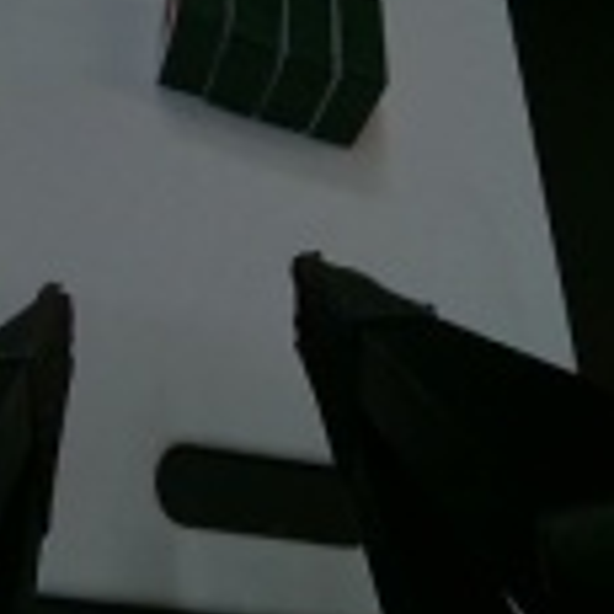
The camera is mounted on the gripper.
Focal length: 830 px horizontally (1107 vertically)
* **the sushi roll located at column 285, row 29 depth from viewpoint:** 0.331 metres
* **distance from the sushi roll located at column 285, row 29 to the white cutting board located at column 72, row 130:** 0.091 metres
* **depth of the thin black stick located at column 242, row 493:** 0.301 metres
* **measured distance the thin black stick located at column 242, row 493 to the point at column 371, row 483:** 0.180 metres
